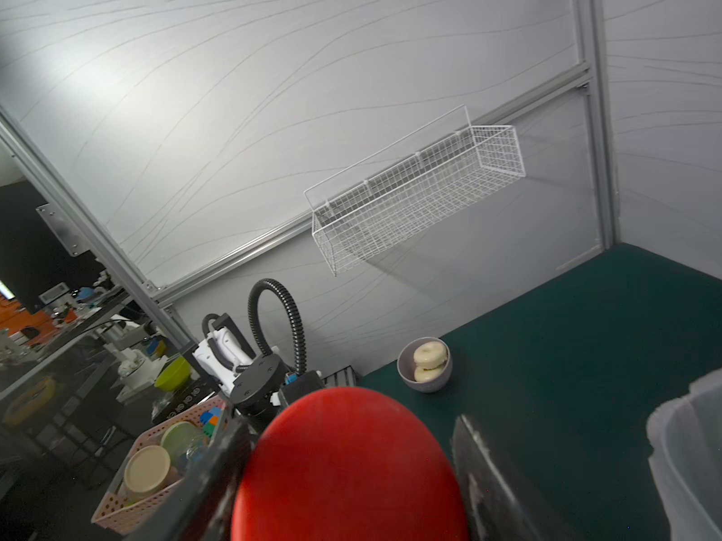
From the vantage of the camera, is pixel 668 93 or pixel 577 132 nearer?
pixel 668 93

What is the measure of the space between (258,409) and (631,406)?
22.22 inches

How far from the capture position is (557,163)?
71.6cm

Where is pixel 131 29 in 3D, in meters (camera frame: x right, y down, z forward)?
(-0.401, -0.393, 0.504)

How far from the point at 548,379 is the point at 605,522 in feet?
0.69

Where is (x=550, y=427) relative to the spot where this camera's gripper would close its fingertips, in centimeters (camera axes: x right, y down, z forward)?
(31.4, 19.1, 42.3)

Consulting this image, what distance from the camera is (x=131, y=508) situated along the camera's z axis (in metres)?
0.64

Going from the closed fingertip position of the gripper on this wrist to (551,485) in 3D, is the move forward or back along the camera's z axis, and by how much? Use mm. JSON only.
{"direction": "forward", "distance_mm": 363}

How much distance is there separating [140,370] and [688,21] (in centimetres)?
158.8

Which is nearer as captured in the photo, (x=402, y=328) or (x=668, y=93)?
(x=668, y=93)

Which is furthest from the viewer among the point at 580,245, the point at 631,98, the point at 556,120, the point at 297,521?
the point at 580,245

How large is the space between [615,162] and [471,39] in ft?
1.34

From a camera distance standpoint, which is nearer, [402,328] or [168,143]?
[168,143]

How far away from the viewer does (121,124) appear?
0.54 meters

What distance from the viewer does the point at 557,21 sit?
0.61 metres

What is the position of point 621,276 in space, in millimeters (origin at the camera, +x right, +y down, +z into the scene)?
(579, 12, 702)

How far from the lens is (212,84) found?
54.9 centimetres

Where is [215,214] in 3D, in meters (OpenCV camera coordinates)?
(-0.304, -0.111, 0.620)

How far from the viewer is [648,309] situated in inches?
24.22

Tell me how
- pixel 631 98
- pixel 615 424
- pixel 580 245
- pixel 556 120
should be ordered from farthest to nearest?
1. pixel 580 245
2. pixel 556 120
3. pixel 631 98
4. pixel 615 424

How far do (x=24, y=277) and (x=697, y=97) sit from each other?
4.055ft

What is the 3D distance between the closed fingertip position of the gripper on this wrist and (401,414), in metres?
0.02

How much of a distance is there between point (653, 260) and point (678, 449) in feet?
2.07

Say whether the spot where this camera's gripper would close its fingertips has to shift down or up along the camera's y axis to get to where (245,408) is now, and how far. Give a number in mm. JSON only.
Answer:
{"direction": "down", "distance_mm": 74}

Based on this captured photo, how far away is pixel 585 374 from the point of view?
565mm

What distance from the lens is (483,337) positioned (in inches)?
28.53

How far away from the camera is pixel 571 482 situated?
452 mm
